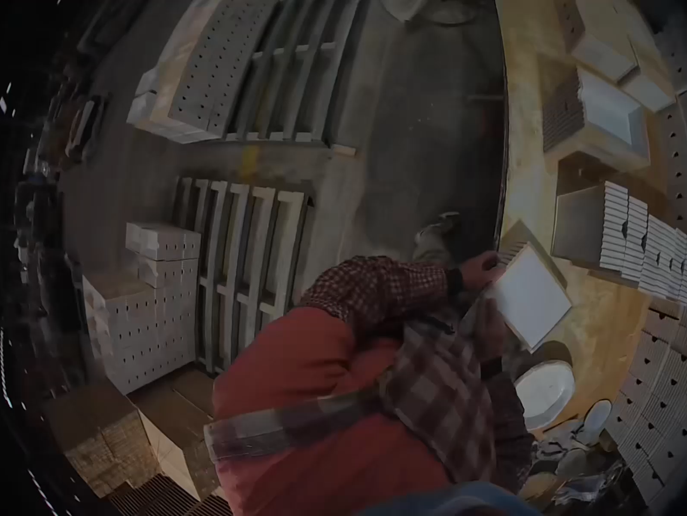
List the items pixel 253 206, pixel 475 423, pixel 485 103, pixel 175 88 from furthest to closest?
pixel 253 206 → pixel 485 103 → pixel 175 88 → pixel 475 423

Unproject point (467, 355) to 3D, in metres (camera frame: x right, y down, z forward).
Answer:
(0.193, 0.155, 0.364)

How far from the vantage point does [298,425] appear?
0.14 meters

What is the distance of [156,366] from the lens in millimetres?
1106

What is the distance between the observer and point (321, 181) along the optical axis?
1.24m

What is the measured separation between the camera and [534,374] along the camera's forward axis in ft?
1.39

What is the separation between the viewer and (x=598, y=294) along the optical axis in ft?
1.30

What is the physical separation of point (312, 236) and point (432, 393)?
43.88 inches

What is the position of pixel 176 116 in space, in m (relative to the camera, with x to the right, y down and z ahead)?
(-0.780, -0.637, 0.904)

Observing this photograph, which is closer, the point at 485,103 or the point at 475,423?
the point at 475,423

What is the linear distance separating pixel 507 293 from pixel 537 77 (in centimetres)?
51.5

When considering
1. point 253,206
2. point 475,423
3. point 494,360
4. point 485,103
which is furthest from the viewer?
point 253,206

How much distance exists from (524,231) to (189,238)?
4.708ft

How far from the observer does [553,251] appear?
1.409ft

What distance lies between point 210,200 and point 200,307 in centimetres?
64.5

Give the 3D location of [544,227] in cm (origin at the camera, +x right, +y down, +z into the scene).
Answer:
(42.2, -6.1, 43.6)

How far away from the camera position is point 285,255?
119.6 centimetres

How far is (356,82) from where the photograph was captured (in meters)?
1.17

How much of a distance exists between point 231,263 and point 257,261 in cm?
17.7

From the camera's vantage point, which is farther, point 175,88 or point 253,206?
point 253,206

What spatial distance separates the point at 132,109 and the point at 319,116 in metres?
1.02

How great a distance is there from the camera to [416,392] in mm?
208

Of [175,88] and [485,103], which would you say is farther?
[485,103]
